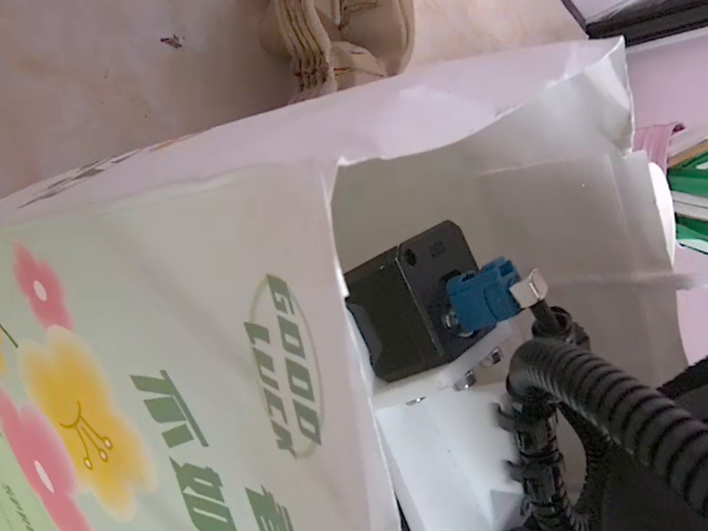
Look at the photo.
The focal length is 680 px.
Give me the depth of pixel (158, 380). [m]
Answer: 0.149 m, roughly.
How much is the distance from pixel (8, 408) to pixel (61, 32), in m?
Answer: Roughly 0.194 m in a straight line.
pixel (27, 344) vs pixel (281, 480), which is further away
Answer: I think pixel (27, 344).
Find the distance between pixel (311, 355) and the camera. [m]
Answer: It's 0.111 m away.
